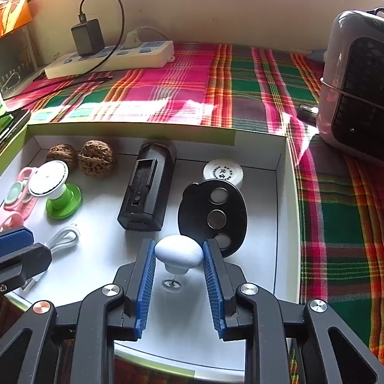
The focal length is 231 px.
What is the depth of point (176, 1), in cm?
33.0
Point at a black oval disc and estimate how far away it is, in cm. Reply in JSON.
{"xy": [212, 213], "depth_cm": 12.5}
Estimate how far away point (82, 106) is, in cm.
26.6
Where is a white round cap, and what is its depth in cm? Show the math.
Pixel: (223, 172)
Edges: (204, 166), (242, 176)
Size in the image = √((242 - 204)² + (176 - 166)²) = 39 px
Real size ≈ 2.6 cm
Depth = focal length × real size / size in the image = 231 × 2.6 / 39 = 15.4 cm
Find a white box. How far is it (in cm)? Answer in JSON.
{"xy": [282, 199], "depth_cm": 13.7}
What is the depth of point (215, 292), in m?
0.080
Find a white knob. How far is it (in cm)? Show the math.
Pixel: (178, 251)
Edges: (161, 261), (198, 244)
Size in the image = √((198 - 161)² + (261 - 244)²) = 41 px
Real size ≈ 2.1 cm
Depth = focal length × real size / size in the image = 231 × 2.1 / 41 = 11.8 cm
